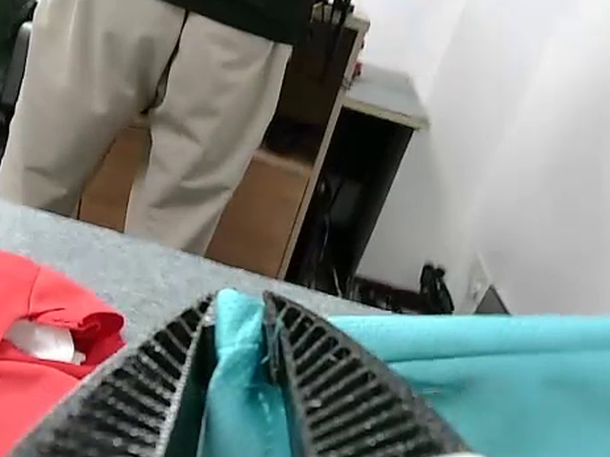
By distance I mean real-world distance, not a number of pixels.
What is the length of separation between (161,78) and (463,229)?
0.94 m

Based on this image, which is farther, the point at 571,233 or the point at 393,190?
the point at 393,190

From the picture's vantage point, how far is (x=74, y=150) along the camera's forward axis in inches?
33.13

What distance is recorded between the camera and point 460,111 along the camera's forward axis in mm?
1510

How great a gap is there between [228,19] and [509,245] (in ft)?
2.68

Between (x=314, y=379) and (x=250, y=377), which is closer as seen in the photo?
(x=314, y=379)

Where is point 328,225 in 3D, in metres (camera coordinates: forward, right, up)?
(1.551, 0.061, 0.007)

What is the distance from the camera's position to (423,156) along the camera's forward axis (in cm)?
149.2

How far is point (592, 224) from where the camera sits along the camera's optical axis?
1.06 metres

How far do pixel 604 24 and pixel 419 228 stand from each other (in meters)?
0.64

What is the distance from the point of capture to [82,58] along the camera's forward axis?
770 millimetres

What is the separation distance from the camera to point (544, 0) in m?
1.29

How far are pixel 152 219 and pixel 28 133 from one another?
0.21 metres

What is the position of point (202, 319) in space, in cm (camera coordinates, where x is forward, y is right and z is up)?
(11.8, -2.0, -1.8)

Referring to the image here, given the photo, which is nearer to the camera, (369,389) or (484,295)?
(369,389)

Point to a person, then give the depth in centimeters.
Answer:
[195,36], 76.1 centimeters

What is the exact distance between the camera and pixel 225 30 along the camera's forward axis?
2.499 ft

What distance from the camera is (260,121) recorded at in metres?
0.87
